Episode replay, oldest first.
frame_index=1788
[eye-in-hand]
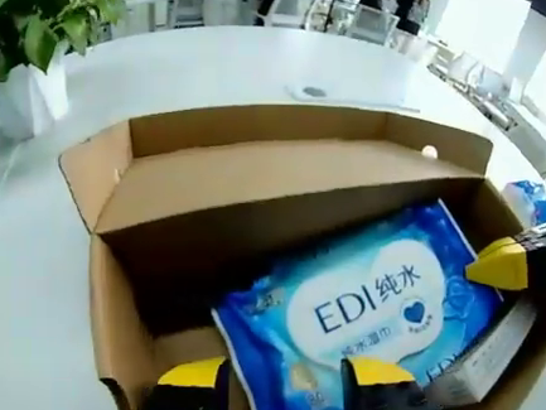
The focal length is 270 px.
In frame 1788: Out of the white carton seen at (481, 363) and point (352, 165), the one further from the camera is point (352, 165).
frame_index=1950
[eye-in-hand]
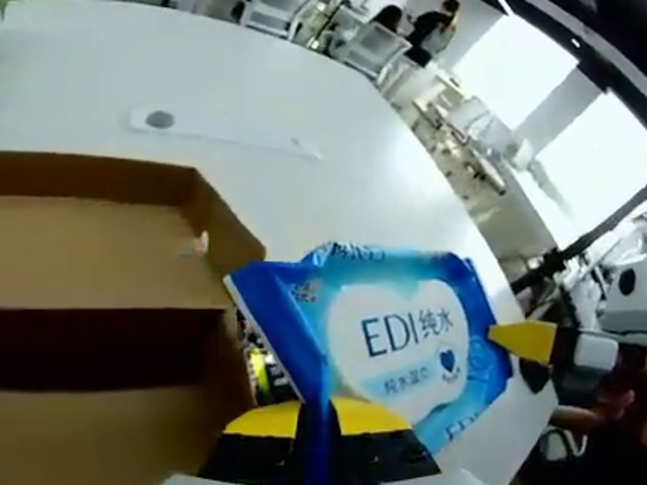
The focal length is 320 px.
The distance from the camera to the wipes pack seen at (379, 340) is 135 millimeters.
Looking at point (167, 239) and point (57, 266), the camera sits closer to point (57, 266).
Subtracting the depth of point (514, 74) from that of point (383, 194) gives -3422 millimeters.
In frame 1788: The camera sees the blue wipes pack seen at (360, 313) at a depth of 142 millimeters.
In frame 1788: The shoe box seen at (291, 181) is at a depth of 148 millimeters.
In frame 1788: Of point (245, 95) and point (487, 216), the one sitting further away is point (245, 95).
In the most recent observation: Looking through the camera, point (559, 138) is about 3565 millimeters away.
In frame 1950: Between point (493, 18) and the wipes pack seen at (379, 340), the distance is 6271 millimeters.
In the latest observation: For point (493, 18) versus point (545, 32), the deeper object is point (493, 18).
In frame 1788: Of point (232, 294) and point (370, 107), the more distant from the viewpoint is point (370, 107).
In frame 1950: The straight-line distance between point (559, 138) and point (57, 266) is 5244 millimeters.
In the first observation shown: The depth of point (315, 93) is 421 millimeters.
